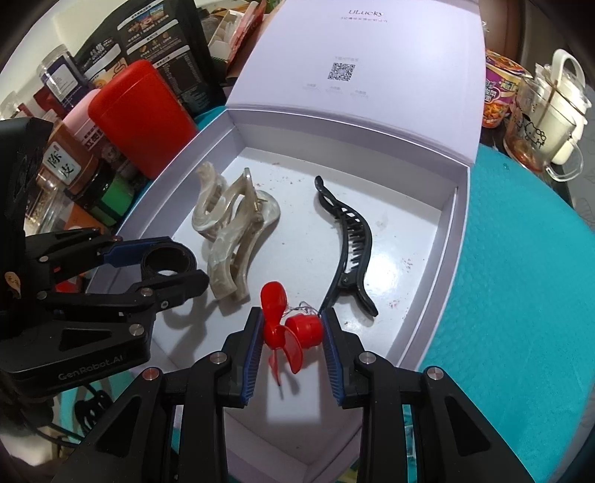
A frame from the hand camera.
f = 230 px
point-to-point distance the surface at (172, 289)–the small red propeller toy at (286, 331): 0.068 meters
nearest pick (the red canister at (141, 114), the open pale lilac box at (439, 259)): the open pale lilac box
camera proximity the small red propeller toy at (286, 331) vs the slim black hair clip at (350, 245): the small red propeller toy
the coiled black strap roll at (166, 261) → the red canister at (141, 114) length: 0.184 meters
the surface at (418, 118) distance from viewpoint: 0.117 meters
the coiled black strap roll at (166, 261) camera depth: 0.147 meters
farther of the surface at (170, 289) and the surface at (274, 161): the surface at (274, 161)
